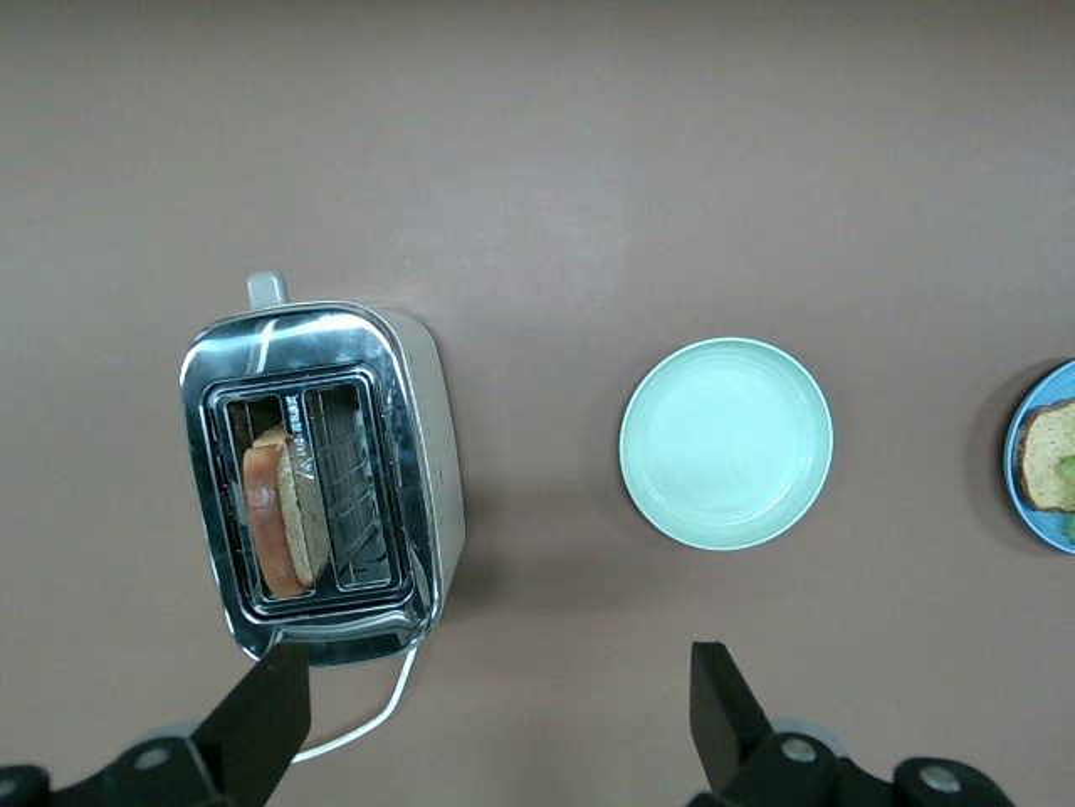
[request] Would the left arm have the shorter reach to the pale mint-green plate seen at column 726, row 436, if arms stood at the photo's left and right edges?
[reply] no
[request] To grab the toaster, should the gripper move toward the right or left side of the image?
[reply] left
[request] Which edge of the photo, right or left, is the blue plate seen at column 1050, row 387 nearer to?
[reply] right
